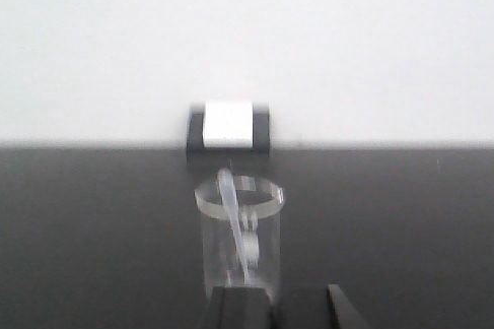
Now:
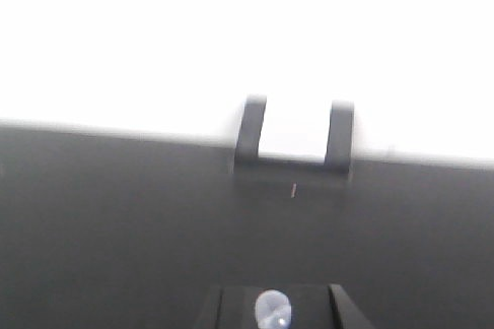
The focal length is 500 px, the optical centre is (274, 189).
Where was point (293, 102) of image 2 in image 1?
[226, 108]
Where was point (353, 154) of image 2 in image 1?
[272, 144]
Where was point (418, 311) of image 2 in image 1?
[315, 212]
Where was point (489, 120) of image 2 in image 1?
[364, 111]
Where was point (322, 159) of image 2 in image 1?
[250, 145]
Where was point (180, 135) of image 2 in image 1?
[141, 141]
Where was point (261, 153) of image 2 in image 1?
[206, 144]
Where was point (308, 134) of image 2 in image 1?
[239, 129]
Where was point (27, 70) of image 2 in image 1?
[16, 100]
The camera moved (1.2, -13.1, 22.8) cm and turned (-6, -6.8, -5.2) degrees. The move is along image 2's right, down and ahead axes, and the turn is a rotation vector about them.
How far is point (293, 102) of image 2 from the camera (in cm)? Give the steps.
Same point in image 1: (226, 108)
Lens distortion: small
Corrected for the turn = (226, 108) rotated by (6, 6.8, 5.2) degrees = (295, 52)
Disparity in y = 52 - 102 = -50 px
Pixels from centre = 52 - 189 = -137 px
Depth = (focal length * move down - pixels from centre * move ahead) / disparity = (500 * (-13.1) - (-137) * 22.8) / (-50) = (-6550 - (-3123.6)) / (-50) = -3426.4 / (-50) = 68.5 cm
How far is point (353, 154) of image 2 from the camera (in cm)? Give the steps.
Same point in image 1: (272, 144)
Lens distortion: small
Corrected for the turn = (272, 144) rotated by (6, 6.8, 5.2) degrees = (339, 93)
Disparity in y = 93 - 154 = -61 px
Pixels from centre = 93 - 189 = -96 px
Depth = (focal length * move down - pixels from centre * move ahead) / disparity = (500 * (-13.1) - (-96) * 22.8) / (-61) = (-6550 - (-2188.8)) / (-61) = -4361.2 / (-61) = 71.5 cm
